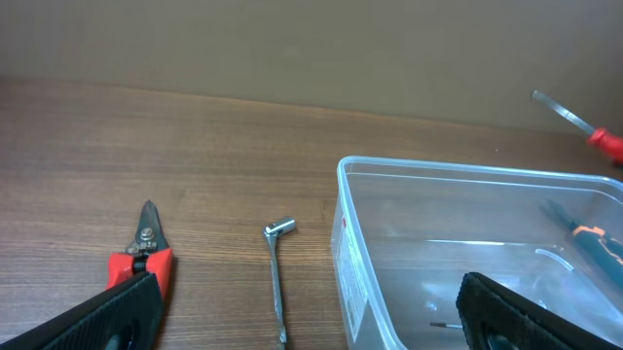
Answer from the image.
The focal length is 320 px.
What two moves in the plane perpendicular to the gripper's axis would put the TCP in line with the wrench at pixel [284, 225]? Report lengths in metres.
0.028 metres to the left, 0.117 metres down.
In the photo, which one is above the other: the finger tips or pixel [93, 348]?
The finger tips.
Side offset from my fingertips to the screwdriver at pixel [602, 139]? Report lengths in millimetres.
189 millimetres to the right.
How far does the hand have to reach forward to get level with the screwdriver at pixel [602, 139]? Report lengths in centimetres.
12.3 centimetres.
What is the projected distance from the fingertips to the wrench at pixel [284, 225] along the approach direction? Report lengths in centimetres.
20.1 centimetres.
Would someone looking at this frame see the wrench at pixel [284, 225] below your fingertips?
No.
